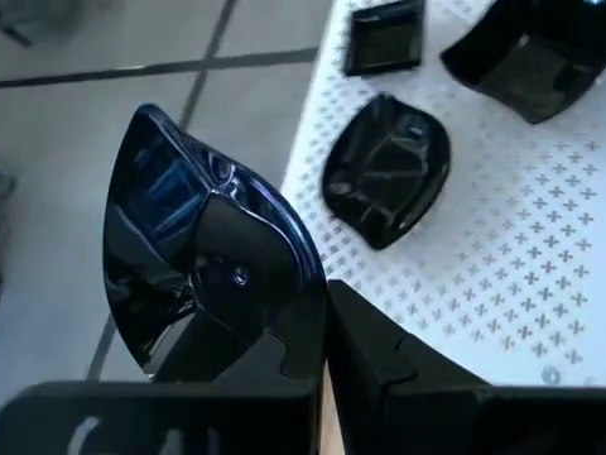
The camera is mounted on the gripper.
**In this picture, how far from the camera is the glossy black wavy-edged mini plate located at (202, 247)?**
12.6 cm

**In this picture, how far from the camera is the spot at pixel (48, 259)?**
215.5 cm

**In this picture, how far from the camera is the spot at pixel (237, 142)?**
183.0 cm

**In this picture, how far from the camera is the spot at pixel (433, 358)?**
6.6 cm

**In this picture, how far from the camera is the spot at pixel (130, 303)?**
13.8 cm

